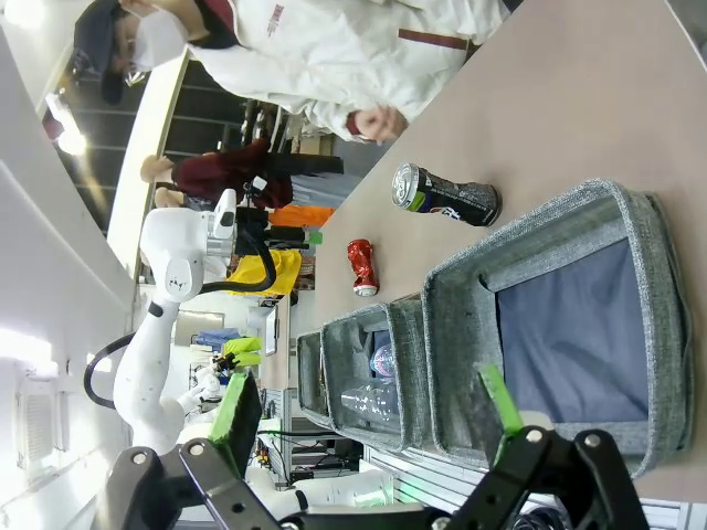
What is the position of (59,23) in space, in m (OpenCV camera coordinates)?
(-3.414, -2.896, 3.056)

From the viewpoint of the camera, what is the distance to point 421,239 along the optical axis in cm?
67.5

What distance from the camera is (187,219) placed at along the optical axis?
2.225 ft

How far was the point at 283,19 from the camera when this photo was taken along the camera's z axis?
2.091ft

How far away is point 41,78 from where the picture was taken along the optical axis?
3.12 metres

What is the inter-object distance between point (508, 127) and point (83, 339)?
4090mm

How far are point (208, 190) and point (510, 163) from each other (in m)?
1.86

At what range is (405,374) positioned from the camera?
0.53 metres

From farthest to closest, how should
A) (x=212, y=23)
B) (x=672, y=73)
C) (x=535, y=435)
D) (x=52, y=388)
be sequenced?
(x=52, y=388) → (x=212, y=23) → (x=672, y=73) → (x=535, y=435)

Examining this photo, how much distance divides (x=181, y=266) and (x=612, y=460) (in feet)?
2.29

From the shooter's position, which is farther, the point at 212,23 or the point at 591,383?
the point at 212,23

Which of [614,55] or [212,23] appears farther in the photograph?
[212,23]

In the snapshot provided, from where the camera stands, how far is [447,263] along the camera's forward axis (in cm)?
43.4

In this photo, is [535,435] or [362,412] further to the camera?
[362,412]

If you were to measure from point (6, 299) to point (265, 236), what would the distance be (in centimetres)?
237.3

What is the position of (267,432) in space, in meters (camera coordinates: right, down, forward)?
(-0.529, 0.962, 2.292)

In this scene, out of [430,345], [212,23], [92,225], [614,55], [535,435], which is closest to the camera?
[535,435]

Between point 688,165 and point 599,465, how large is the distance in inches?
11.88

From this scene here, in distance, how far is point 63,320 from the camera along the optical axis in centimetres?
283.2

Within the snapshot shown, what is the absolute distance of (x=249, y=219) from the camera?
710mm

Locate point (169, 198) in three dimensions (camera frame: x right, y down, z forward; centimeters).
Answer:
(-124.8, -51.4, 249.2)

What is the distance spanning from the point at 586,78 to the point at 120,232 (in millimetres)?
5723

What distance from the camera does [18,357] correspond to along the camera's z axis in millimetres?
1993
